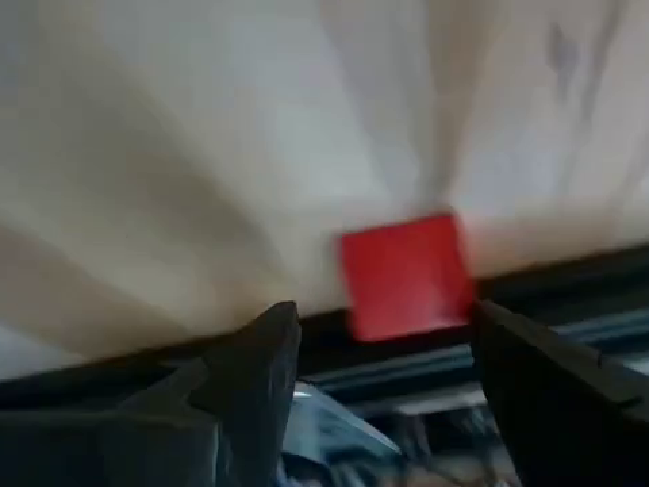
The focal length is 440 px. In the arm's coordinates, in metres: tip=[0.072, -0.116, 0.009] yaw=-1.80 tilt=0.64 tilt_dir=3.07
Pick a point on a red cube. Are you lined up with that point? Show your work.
Red cube: at (406, 275)
Spot straight below the gripper: (389, 305)
Error right in the image ≈ 0.005 m
Error up in the image ≈ 0.003 m
Image right, in the arm's axes = (cos(yaw), sin(yaw)) = (cos(-1.80), sin(-1.80)) = (-0.227, -0.974)
Image up, in the arm's axes = (-sin(yaw), cos(yaw)) = (0.974, -0.227)
Move = error right · image right + error up · image up = 0.005 · (-0.227, -0.974) + 0.003 · (0.974, -0.227) = (0.002, -0.006) m
Goal = tip + move = (0.072, -0.116) + (0.002, -0.006) = (0.074, -0.122) m
Distance to move = √(0.002² + (-0.006)²) = 0.006 m
Lined up (within 0.02 m)? 0.006 < 0.02, so yes
